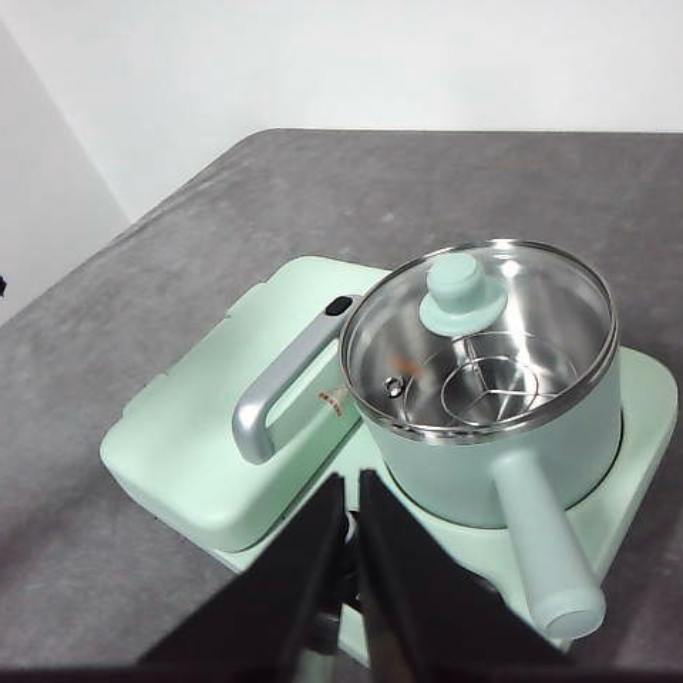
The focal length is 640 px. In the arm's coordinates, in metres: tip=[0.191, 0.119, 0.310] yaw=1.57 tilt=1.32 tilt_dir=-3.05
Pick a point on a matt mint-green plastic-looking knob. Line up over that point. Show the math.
Matt mint-green plastic-looking knob: pixel (466, 299)
Where the gripper would land: below the picture
Gap right in the picture ~ 0.029 m
Gap up in the picture ~ 0.201 m
Picture right, in the arm's axes = (cos(yaw), sin(yaw)) = (cos(1.57), sin(1.57)) = (0.001, 1.000)
Picture up, in the arm's axes = (-sin(yaw), cos(yaw)) = (-1.000, 0.001)
Move = gap right * picture right + gap up * picture up = 0.029 * (0.001, 1.000) + 0.201 * (-1.000, 0.001) = (-0.201, 0.029) m
New position = tip + move = (0.191, 0.119) + (-0.201, 0.029) = (-0.010, 0.148) m
Distance to move = sqrt((-0.201)**2 + 0.029**2) = 0.203 m
Lined up before moving (within 0.02 m)? 0.203 >= 0.02, so no
